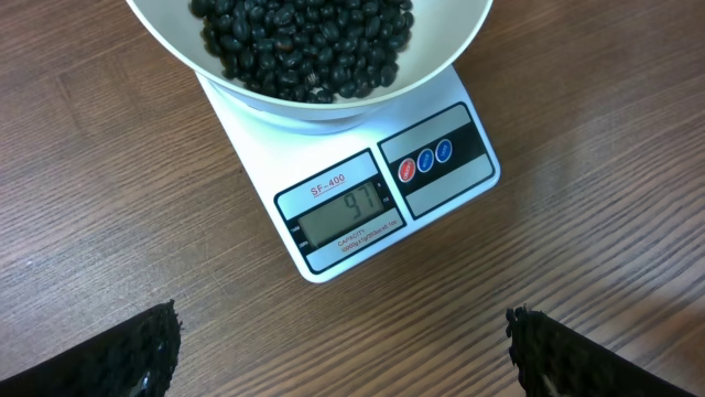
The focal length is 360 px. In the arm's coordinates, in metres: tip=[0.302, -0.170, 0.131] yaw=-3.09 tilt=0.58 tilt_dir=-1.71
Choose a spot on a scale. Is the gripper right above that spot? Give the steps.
Scale: at (356, 185)
Where the gripper would land: (325, 276)
Offset right in the picture ≈ 0.018 m
Offset up in the picture ≈ 0.056 m
Picture right, in the arm's axes = (cos(yaw), sin(yaw)) = (cos(-3.09), sin(-3.09)) = (-0.999, -0.052)
Picture up, in the arm's axes = (-sin(yaw), cos(yaw)) = (0.052, -0.999)
Move = offset right × picture right + offset up × picture up = 0.018 × (-0.999, -0.052) + 0.056 × (0.052, -0.999) = (-0.015, -0.057) m
Target = tip + move = (0.302, -0.170) + (-0.015, -0.057) = (0.287, -0.227) m
Distance to move = √((-0.015)² + (-0.057)²) = 0.059 m
Lined up (within 0.02 m)? 0.059 ≥ 0.02, so no
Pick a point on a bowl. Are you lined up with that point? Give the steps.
Bowl: at (448, 18)
Where the gripper would land: (325, 276)
Offset right in the picture ≈ 0.057 m
Offset up in the picture ≈ 0.136 m
Picture right, in the arm's axes = (cos(yaw), sin(yaw)) = (cos(-3.09), sin(-3.09)) = (-0.999, -0.052)
Picture up, in the arm's axes = (-sin(yaw), cos(yaw)) = (0.052, -0.999)
Move = offset right × picture right + offset up × picture up = 0.057 × (-0.999, -0.052) + 0.136 × (0.052, -0.999) = (-0.050, -0.139) m
Target = tip + move = (0.302, -0.170) + (-0.050, -0.139) = (0.252, -0.309) m
Distance to move = √((-0.050)² + (-0.139)²) = 0.148 m
Lined up (within 0.02 m)? 0.148 ≥ 0.02, so no
